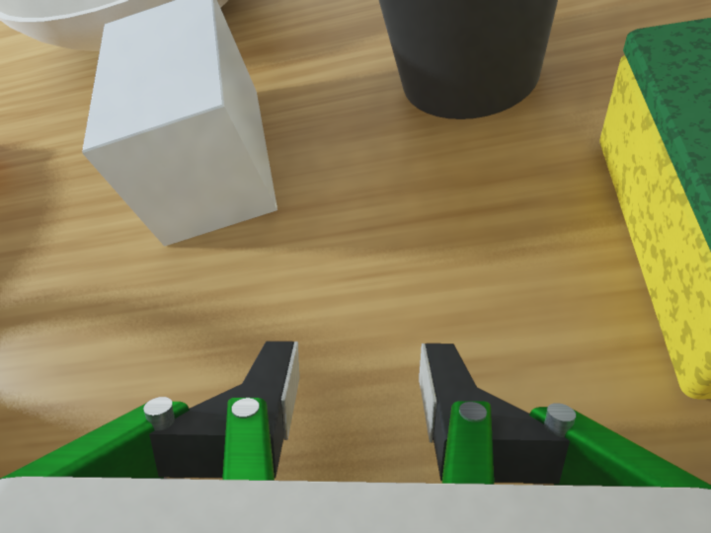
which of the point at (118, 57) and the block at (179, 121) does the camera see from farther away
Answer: The point at (118, 57) sits farther back.
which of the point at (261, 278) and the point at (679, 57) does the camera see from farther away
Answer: The point at (261, 278) sits farther back.
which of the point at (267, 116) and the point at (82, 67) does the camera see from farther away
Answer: The point at (82, 67) sits farther back.
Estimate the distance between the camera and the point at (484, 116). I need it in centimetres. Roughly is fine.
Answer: Depth: 18 centimeters.
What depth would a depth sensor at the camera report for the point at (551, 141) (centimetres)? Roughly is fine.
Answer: I'd say 16 centimeters.
